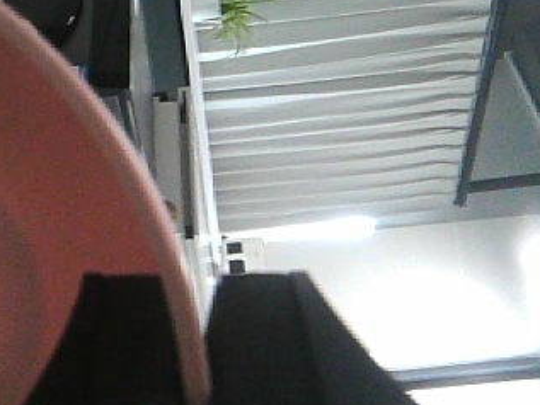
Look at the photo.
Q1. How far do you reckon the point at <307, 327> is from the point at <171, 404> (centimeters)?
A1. Approx. 2.2 cm.

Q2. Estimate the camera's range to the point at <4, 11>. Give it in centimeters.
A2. Approx. 10.1 cm.

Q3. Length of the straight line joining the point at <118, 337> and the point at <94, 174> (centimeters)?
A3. Approx. 4.2 cm.

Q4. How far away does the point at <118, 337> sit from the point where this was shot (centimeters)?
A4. Approx. 10.1 cm.

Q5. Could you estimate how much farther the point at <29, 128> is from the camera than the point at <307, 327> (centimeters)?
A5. Approx. 3.2 cm.

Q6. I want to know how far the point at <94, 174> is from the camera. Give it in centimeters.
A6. Approx. 13.6 cm.

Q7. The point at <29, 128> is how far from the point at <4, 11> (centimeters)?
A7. Approx. 3.9 cm.

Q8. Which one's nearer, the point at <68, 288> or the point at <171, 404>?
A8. The point at <171, 404>.

